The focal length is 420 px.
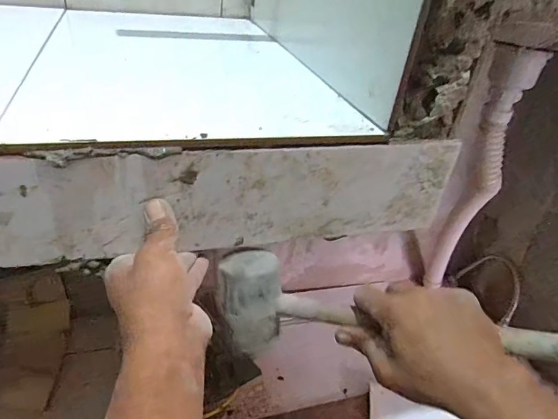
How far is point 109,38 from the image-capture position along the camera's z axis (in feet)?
1.798

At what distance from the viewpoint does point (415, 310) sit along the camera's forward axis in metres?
0.320

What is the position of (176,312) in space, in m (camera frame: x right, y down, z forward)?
(-0.067, 0.067, 0.273)

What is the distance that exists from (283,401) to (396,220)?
0.661m

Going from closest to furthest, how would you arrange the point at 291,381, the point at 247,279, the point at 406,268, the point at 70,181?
the point at 70,181 < the point at 247,279 < the point at 291,381 < the point at 406,268

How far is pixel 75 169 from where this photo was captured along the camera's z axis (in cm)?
29.9

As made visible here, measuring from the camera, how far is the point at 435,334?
1.018 ft

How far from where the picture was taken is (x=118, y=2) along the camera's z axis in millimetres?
682

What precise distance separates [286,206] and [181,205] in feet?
0.307

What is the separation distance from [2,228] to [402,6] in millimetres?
351

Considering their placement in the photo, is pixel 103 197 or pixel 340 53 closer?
pixel 103 197

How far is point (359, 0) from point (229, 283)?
0.284 m

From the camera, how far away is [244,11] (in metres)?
0.739

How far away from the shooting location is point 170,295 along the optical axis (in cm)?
27.3

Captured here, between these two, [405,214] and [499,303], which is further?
[499,303]

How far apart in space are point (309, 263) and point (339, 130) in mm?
833

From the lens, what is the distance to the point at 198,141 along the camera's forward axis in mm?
320

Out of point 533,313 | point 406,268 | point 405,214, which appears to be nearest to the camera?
point 405,214

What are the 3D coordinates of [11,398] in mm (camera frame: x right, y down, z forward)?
(-543, 384, 833)

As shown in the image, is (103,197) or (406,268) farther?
(406,268)

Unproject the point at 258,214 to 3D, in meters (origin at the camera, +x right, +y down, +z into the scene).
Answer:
(-0.018, 0.005, 0.371)

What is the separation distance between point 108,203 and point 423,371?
266mm

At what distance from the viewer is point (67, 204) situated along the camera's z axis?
12.32 inches
